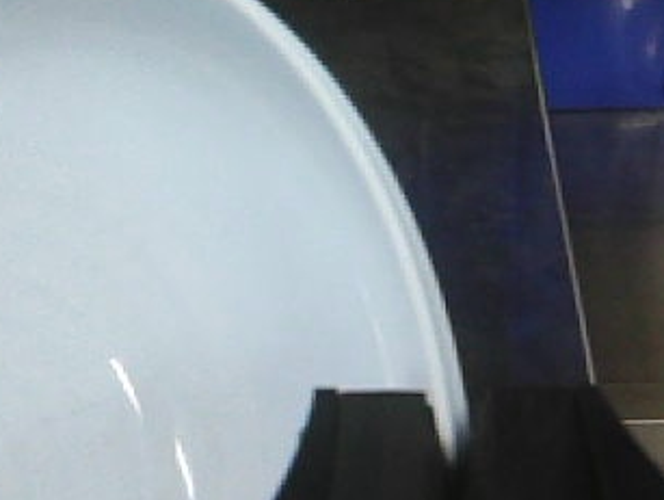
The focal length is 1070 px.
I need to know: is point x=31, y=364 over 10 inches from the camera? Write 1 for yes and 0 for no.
0
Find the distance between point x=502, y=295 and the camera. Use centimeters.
I'd estimate 40.4 centimeters.
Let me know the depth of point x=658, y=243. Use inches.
40.6 inches or so.
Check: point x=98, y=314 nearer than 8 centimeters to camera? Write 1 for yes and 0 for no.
0
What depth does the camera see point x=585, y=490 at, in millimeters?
It's about 95 millimeters away.
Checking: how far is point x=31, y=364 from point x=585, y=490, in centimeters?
Just about 10.3 centimeters.
